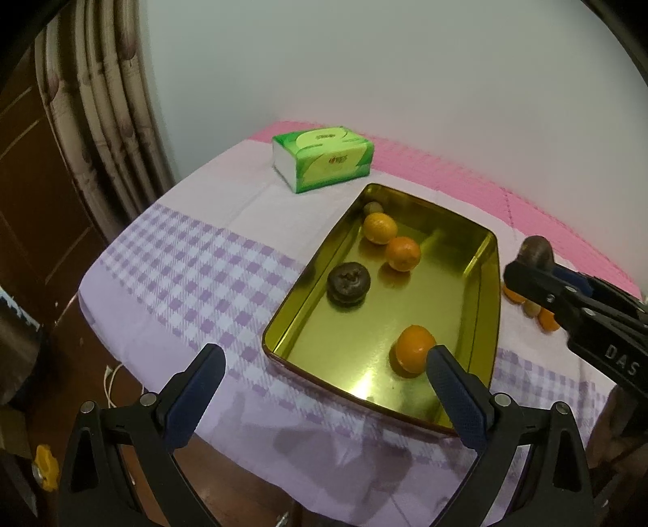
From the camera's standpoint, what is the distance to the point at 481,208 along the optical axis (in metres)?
0.361

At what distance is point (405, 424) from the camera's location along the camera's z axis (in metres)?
0.172

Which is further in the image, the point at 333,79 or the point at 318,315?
the point at 333,79

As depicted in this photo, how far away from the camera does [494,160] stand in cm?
39.6

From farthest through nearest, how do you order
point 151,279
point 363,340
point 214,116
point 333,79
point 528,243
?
point 214,116 → point 333,79 → point 151,279 → point 363,340 → point 528,243

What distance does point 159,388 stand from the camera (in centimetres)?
17.6

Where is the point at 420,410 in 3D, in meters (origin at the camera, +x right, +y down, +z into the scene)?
(0.082, 0.117, 0.180)

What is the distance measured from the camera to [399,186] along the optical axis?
0.377 metres

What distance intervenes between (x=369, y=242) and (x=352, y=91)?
389 mm

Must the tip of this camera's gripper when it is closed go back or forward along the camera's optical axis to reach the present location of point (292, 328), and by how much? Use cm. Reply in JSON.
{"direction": "forward", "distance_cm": 9.1}

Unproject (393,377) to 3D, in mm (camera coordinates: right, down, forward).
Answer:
(60, 90, 199)

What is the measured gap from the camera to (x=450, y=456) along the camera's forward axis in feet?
0.498

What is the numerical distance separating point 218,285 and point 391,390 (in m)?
0.196

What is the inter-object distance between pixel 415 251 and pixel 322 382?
0.162m

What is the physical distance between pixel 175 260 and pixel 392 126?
49.0cm

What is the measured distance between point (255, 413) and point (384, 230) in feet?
0.729

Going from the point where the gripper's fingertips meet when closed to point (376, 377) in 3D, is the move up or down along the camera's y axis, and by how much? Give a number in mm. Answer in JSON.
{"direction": "down", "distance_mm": 54}

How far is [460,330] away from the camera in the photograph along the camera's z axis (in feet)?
0.744

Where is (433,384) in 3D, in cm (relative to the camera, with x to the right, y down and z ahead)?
(4.9, 5.0, 9.6)

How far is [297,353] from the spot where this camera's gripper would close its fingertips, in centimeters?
8.9

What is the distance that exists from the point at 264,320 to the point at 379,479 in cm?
17.6

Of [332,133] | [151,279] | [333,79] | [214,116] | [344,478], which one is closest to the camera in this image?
[344,478]

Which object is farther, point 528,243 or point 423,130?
point 423,130

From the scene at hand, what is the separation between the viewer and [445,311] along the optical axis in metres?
0.239

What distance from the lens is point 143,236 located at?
0.943 feet

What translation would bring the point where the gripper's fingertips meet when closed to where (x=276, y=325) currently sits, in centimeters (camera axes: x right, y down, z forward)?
(-3.6, 0.4, 5.2)

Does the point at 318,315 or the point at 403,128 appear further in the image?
the point at 403,128
